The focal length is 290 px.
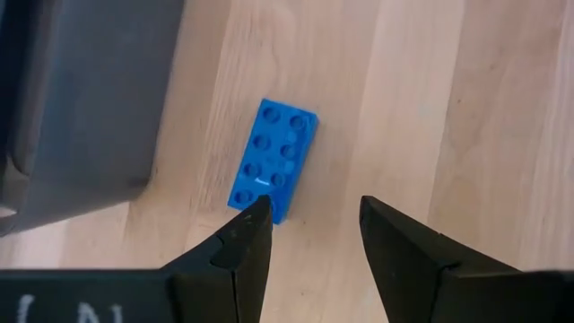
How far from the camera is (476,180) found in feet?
0.504

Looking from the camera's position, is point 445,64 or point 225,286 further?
point 445,64

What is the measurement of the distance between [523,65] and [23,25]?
12.80 inches

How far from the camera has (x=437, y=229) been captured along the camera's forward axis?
0.157 metres

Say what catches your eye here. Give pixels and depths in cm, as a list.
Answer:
- blue block (273, 159): 15.5 cm

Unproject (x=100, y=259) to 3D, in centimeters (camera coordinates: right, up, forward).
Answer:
(-13.1, -6.6, 19.9)

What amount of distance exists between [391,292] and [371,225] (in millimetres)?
21

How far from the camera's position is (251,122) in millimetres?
181

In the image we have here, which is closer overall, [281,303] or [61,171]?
[61,171]

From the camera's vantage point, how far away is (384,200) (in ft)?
0.534

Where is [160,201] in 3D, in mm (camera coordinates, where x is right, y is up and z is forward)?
(-85, -24, 191)

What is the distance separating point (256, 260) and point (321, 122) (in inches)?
4.36

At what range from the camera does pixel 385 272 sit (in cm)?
8.4

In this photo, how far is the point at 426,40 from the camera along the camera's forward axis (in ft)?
0.530

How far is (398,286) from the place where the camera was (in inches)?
3.00

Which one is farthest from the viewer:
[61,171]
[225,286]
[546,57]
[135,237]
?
[135,237]

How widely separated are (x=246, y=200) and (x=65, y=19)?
0.361 feet

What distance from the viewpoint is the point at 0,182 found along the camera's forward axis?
208 millimetres
